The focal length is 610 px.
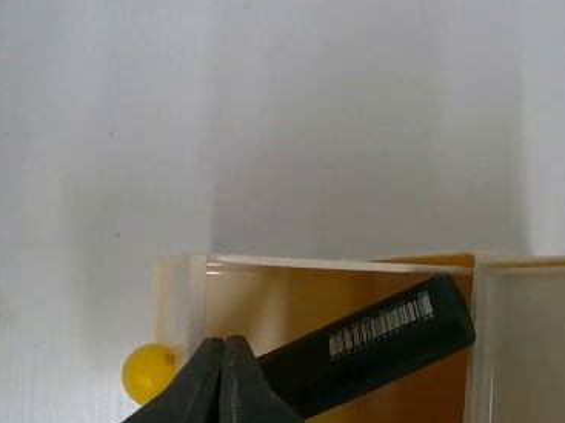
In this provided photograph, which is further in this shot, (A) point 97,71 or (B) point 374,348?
(A) point 97,71

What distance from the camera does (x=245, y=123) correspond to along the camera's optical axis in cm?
32.2

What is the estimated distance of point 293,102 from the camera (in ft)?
1.094

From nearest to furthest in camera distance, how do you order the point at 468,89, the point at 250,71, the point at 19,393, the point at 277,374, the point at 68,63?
the point at 277,374 → the point at 19,393 → the point at 68,63 → the point at 250,71 → the point at 468,89

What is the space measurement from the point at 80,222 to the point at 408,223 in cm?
18.0

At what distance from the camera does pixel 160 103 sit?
1.008ft

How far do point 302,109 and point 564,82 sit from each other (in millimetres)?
182

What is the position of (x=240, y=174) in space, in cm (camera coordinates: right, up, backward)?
(-2.2, 1.9, -31.8)

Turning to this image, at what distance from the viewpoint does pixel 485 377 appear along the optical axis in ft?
0.530

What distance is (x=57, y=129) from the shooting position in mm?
288

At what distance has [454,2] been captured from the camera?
1.240 feet

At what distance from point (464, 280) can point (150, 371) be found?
95 mm

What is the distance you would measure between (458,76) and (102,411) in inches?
10.79

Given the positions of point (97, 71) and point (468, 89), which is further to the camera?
point (468, 89)

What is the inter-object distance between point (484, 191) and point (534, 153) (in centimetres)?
4.6

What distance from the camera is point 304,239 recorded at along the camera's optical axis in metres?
0.328

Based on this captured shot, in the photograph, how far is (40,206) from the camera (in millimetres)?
281

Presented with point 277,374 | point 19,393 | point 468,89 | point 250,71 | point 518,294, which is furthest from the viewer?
point 468,89

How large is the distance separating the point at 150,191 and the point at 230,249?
1.97 inches

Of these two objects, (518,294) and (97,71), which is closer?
(518,294)

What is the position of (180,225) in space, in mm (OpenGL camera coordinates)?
(-51, -7, -304)

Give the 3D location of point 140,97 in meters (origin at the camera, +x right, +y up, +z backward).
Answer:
(-0.070, 0.056, -0.304)

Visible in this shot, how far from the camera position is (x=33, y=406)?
27.0 cm
